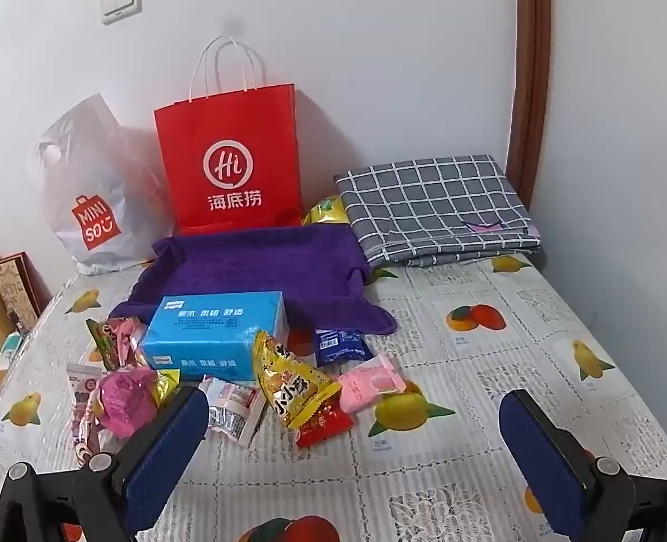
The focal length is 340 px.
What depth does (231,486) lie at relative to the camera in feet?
0.815

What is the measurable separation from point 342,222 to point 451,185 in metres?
0.232

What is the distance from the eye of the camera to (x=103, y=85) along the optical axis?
1.646ft

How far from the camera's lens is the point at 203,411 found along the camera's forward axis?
0.317 feet

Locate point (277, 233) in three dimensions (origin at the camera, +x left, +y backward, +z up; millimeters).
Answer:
(96, -583, 64)

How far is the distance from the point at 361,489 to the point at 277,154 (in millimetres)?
481

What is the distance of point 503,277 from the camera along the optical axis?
0.489 meters

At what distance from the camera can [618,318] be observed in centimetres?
43.5

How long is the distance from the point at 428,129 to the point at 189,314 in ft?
1.830

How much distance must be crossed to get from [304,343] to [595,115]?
0.608m

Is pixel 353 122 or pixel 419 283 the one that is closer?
pixel 419 283

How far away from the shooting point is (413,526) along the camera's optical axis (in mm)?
212

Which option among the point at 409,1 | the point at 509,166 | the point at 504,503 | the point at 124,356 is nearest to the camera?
the point at 504,503

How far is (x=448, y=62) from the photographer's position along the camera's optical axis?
1.835 feet

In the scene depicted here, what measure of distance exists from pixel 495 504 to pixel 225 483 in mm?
235

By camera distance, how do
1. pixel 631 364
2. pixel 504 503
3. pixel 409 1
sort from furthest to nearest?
pixel 409 1 → pixel 631 364 → pixel 504 503

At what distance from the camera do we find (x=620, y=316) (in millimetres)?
431

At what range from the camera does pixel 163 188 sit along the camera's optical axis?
608 millimetres

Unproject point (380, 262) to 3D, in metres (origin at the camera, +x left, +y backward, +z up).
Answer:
(-0.069, -0.506, 0.012)

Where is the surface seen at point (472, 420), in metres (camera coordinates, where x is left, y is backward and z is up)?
(-0.134, -0.291, -0.144)

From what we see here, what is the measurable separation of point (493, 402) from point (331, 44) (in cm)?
61.8
